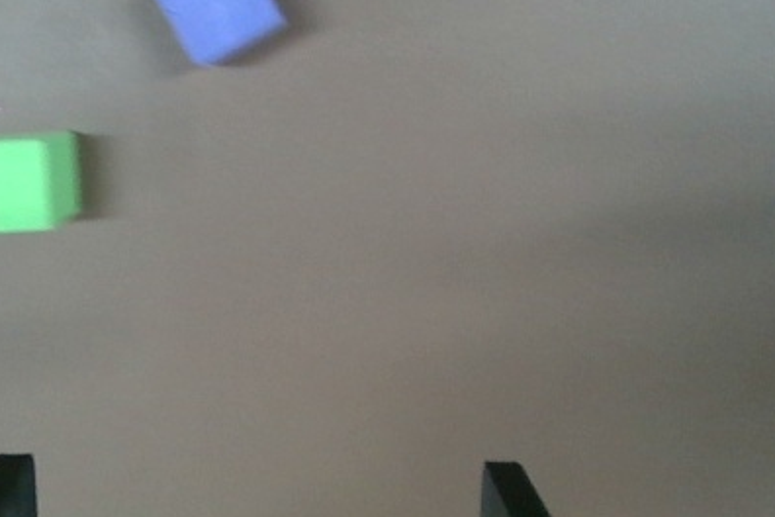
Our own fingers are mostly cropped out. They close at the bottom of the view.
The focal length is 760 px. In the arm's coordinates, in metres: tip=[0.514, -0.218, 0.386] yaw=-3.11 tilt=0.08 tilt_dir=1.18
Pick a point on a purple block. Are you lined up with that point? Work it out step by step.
Purple block: at (220, 8)
Spot straight below the gripper: (310, 212)
Gap right in the picture ≈ -0.051 m
Gap up in the picture ≈ 0.138 m
Picture right, in the arm's axes = (cos(yaw), sin(yaw)) = (cos(-3.11), sin(-3.11)) = (-1.000, -0.032)
Picture up, in the arm's axes = (-sin(yaw), cos(yaw)) = (0.032, -1.000)
Move = gap right × picture right + gap up × picture up = -0.051 × (-1.000, -0.032) + 0.138 × (0.032, -1.000) = (0.055, -0.136) m
Goal = tip + move = (0.514, -0.218) + (0.055, -0.136) = (0.569, -0.354) m
Length of the move = √(0.055² + (-0.136)²) = 0.147 m
Lined up (within 0.02 m)? 0.147 ≥ 0.02, so no
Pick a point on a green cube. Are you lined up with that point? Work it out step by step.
Green cube: at (16, 183)
Spot straight below the gripper: (310, 212)
Gap right in the picture ≈ -0.188 m
Gap up in the picture ≈ 0.032 m
Picture right, in the arm's axes = (cos(yaw), sin(yaw)) = (cos(-3.11), sin(-3.11)) = (-1.000, -0.032)
Picture up, in the arm's axes = (-sin(yaw), cos(yaw)) = (0.032, -1.000)
Move = gap right × picture right + gap up × picture up = -0.188 × (-1.000, -0.032) + 0.032 × (0.032, -1.000) = (0.189, -0.026) m
Goal = tip + move = (0.514, -0.218) + (0.189, -0.026) = (0.703, -0.244) m
Length of the move = √(0.189² + (-0.026)²) = 0.191 m
Lined up (within 0.02 m)? 0.191 ≥ 0.02, so no
